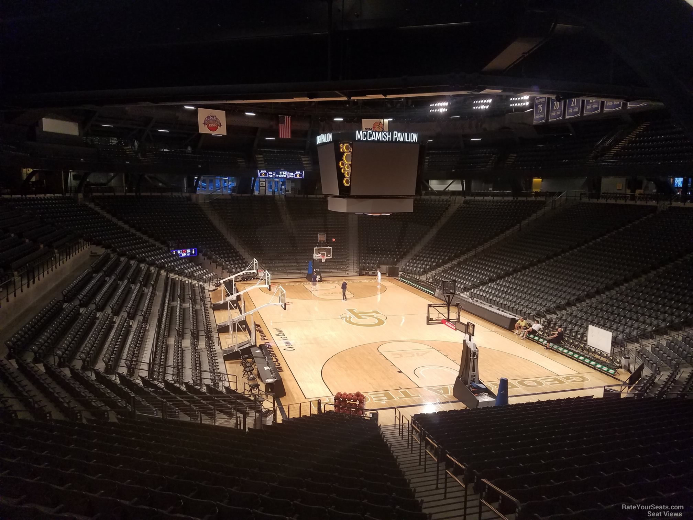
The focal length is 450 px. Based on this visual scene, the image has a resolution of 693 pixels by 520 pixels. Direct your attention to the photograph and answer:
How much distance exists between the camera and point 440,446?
24.6ft

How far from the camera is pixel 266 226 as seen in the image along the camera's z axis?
34.7 meters

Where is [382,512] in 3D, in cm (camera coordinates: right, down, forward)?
(38, 261, 462)

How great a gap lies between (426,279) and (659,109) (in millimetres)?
15832

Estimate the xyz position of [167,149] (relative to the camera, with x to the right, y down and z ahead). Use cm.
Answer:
(-1320, -814, 3297)

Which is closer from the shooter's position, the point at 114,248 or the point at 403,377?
the point at 403,377

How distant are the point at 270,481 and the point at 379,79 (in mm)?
5433

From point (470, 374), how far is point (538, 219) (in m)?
19.6

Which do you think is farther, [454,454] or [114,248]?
[114,248]

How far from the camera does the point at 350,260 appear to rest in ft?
111

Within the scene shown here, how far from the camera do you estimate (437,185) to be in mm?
41594

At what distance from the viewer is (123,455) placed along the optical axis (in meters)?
5.51

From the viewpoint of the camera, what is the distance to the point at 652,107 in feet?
75.3

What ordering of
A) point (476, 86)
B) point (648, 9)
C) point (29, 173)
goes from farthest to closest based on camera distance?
point (29, 173), point (476, 86), point (648, 9)

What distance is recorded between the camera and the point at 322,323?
68.6ft

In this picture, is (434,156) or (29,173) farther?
(434,156)

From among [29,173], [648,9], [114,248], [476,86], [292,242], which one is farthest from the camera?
[292,242]

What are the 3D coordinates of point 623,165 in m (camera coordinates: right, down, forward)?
(14.52, -4.96, 23.36)

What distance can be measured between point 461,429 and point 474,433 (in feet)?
1.29

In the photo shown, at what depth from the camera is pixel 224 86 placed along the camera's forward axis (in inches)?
262

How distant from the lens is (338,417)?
10.4m

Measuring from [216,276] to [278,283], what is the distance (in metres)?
4.08

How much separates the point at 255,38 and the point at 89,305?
38.8 feet
